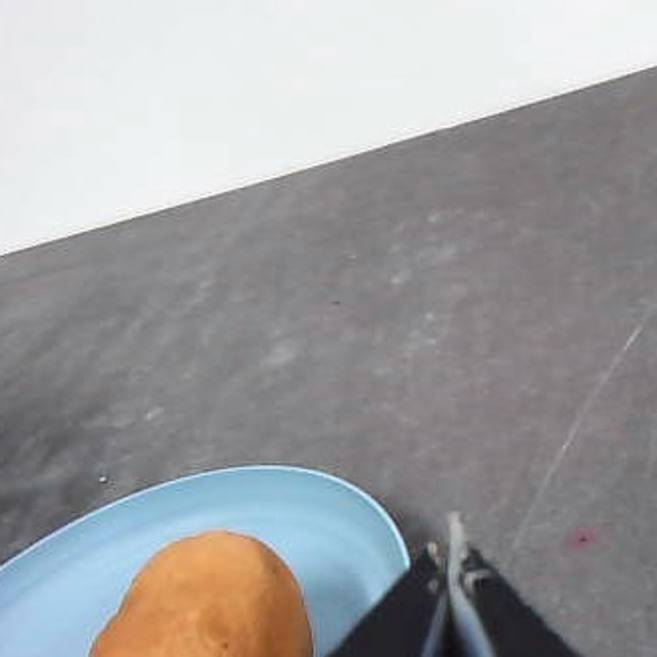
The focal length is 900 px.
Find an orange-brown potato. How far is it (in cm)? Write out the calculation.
Position in the image: (206, 638)
Edges: (99, 636), (310, 633)
Size in the image = √((310 − 99)² + (636 − 633)²) = 211 px
Real size ≈ 6.0 cm
Depth = focal length × real size ÷ size in the image = 900 × 6.0 ÷ 211 = 25.6 cm
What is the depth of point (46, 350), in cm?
60.5
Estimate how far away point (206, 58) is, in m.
0.749
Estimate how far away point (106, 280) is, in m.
0.690
